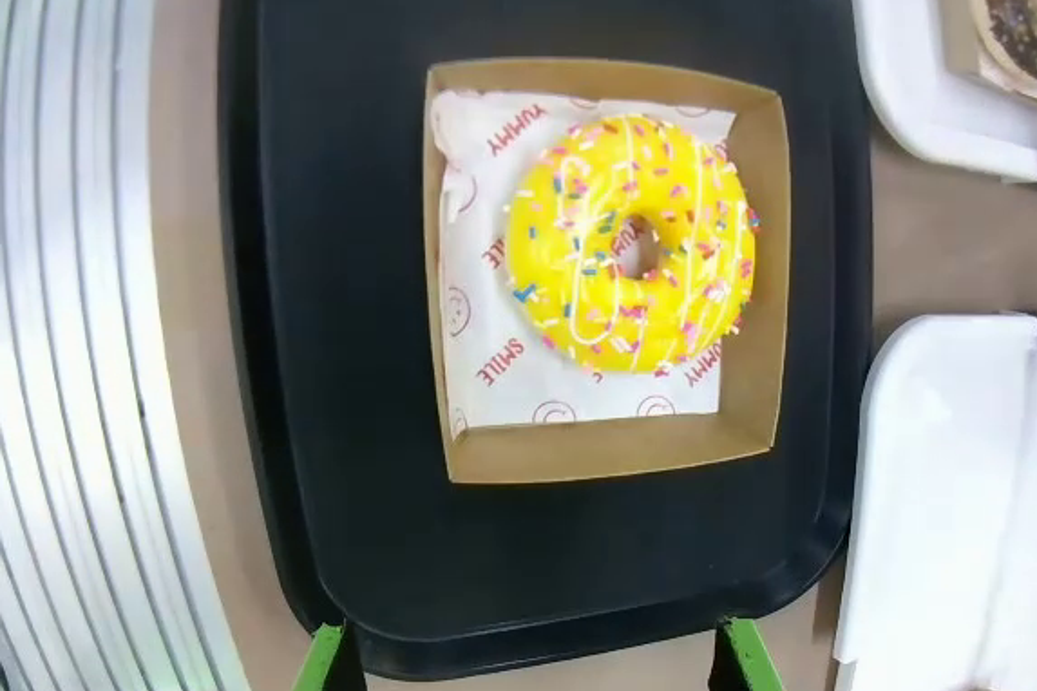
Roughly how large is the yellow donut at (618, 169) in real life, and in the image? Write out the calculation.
Real size ≈ 9.0 cm
Opposite edges: (627, 370), (636, 115)
Size in the image = sqrt((636 - 627)^2 + (370 - 115)^2) = 255 px
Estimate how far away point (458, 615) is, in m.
0.277
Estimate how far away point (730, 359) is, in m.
0.268
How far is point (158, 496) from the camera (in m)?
0.351
